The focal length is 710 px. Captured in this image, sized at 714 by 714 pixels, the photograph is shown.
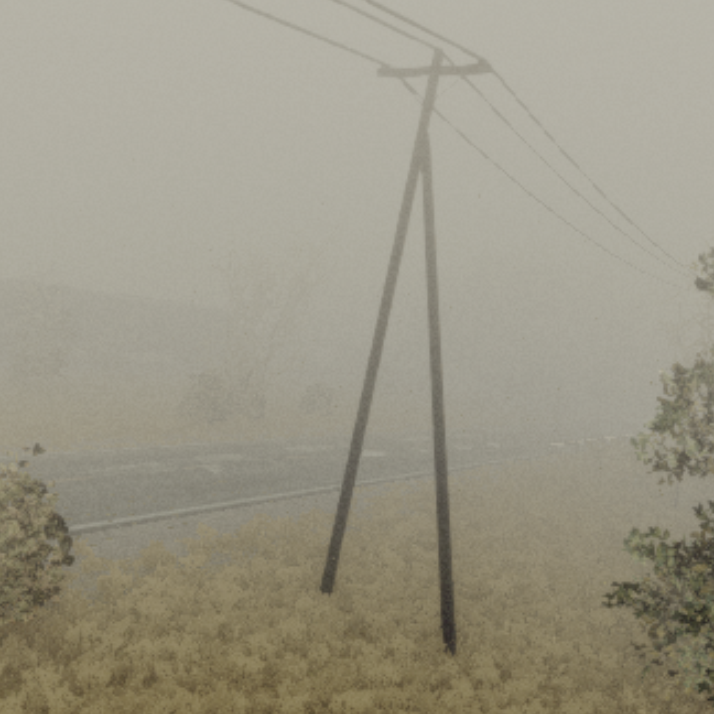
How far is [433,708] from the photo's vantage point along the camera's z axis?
38.5 feet

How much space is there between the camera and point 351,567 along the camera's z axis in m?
18.2

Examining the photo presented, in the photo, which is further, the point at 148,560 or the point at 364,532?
the point at 364,532

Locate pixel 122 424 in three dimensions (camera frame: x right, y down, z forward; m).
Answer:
(-10.19, 3.12, 31.40)

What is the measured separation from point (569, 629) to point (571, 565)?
5.15m

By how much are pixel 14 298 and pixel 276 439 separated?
20.9m

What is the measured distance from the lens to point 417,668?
13.3 meters

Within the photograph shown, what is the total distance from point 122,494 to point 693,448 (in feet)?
53.9

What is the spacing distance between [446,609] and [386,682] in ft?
6.67

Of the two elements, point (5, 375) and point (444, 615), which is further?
point (5, 375)

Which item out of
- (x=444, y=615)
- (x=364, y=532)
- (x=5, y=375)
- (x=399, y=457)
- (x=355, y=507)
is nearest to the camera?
(x=444, y=615)

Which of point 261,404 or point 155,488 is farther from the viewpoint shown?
point 261,404

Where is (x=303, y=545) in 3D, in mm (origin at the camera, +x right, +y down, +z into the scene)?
(-1374, 5046, 18382)

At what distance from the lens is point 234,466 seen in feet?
88.2

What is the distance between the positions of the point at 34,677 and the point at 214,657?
291cm

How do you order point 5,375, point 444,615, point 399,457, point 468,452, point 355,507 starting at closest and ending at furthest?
1. point 444,615
2. point 355,507
3. point 399,457
4. point 468,452
5. point 5,375

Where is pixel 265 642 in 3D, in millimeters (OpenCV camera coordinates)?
(-1689, 5428, 13059)

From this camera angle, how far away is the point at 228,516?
21.4 m

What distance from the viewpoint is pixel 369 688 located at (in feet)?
40.8
